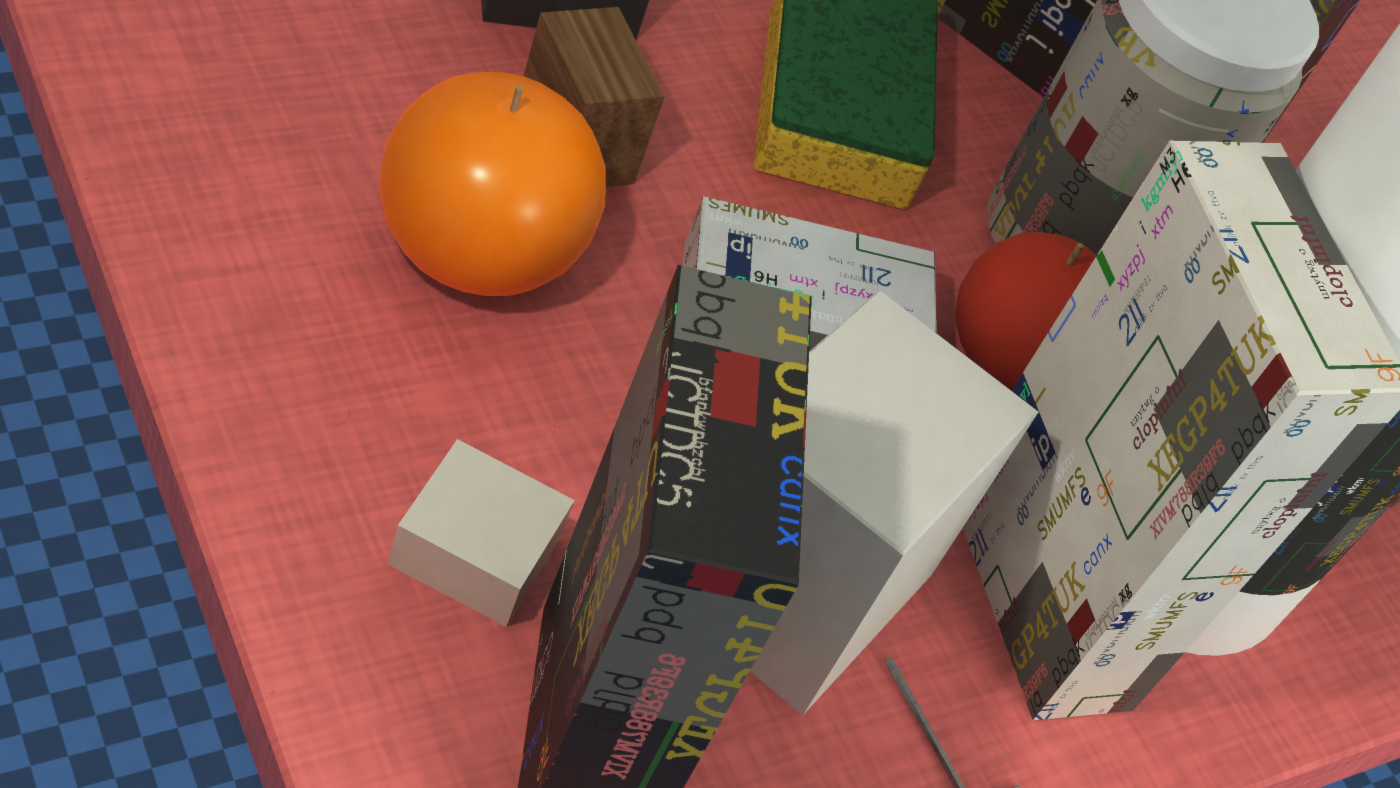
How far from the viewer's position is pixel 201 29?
747 mm

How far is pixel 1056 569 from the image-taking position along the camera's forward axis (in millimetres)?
637

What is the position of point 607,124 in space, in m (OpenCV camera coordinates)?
(-0.034, -0.099, 0.724)

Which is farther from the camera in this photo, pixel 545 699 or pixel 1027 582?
pixel 1027 582

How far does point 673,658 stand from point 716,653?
0.011 m

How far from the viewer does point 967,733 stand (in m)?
0.644

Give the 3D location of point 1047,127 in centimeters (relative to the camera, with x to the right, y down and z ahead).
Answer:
(13.1, -10.0, 74.5)

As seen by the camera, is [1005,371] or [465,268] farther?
[1005,371]

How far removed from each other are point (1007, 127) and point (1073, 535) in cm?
26.6

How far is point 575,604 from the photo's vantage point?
55.2cm

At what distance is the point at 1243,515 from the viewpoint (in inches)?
22.40

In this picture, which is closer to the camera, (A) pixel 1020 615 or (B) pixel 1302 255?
(B) pixel 1302 255

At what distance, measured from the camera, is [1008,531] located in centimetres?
66.6

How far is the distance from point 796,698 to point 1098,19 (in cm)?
27.1

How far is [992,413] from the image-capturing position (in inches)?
23.71

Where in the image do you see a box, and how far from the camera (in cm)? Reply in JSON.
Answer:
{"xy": [882, 485], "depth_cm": 57.3}

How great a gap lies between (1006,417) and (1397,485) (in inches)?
5.06

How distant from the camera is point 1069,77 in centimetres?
73.0
